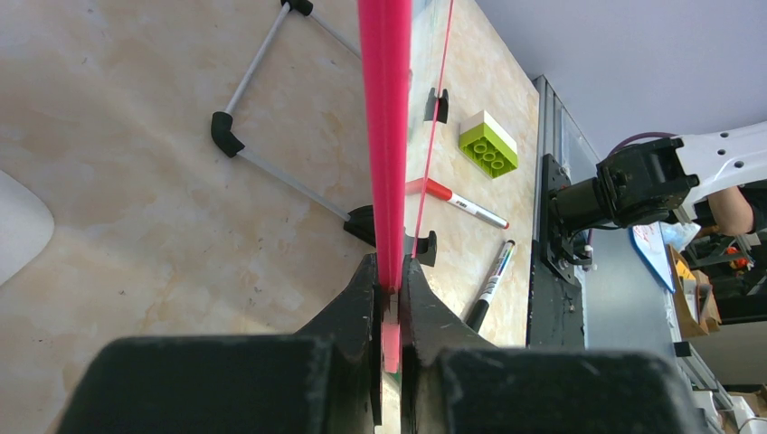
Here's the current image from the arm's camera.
> From the wrist camera view, how far is the marker @ 478,312 from the fingertips? Round it.
Around 21 centimetres to the marker @ 478,312.
